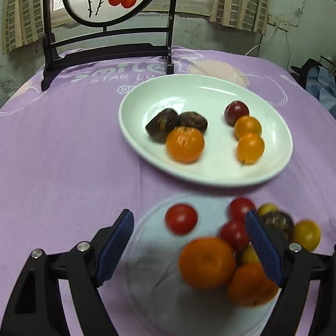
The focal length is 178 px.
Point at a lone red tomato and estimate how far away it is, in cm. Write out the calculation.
Location: (181, 219)
Endpoints: (169, 207), (192, 230)
Span in pixels = √((192 - 169)² + (230 - 207)²) = 33 px
Real span ≈ 2.9 cm
Depth = focal length · real span / span in pixels = 178 · 2.9 / 33 = 15.6 cm
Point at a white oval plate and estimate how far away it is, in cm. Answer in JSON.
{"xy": [246, 180], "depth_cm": 16.7}
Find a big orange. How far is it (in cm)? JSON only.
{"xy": [207, 262], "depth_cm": 11.5}
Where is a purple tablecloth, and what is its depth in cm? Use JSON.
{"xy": [44, 154], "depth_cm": 19.1}
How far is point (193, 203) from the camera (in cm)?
18.3
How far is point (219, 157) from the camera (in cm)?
22.2
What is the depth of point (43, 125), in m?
0.224
